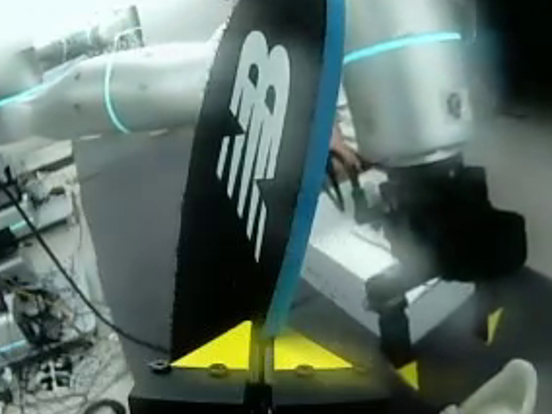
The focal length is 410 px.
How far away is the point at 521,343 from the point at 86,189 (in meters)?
1.522

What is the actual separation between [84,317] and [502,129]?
3387 millimetres

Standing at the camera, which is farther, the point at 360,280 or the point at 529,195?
the point at 529,195

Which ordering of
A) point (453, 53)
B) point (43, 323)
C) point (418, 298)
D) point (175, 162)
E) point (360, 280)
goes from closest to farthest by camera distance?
point (453, 53) < point (418, 298) < point (360, 280) < point (175, 162) < point (43, 323)

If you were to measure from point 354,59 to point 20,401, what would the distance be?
1.989 meters

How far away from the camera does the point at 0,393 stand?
1.475 meters

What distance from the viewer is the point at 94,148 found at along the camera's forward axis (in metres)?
2.030

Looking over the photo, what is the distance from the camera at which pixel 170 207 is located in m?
1.213

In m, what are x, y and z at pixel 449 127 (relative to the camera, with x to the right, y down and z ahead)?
(0.115, -0.051, 0.250)

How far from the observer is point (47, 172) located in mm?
4148

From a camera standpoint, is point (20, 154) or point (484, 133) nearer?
point (484, 133)

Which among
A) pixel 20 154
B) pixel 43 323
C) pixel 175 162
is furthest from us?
pixel 20 154

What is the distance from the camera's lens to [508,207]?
2186 mm

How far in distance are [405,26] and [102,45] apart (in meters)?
1.489

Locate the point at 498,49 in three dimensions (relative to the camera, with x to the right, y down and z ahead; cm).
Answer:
(216.1, -147.2, 333.2)

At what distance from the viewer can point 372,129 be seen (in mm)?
270

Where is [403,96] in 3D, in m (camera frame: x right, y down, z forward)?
(0.082, -0.070, 0.248)

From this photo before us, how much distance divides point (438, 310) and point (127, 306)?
619 millimetres

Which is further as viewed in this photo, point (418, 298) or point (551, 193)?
point (551, 193)

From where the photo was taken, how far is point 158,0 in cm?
410.1

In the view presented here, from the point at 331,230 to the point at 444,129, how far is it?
674mm

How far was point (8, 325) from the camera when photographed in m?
1.549

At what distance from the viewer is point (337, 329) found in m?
0.671
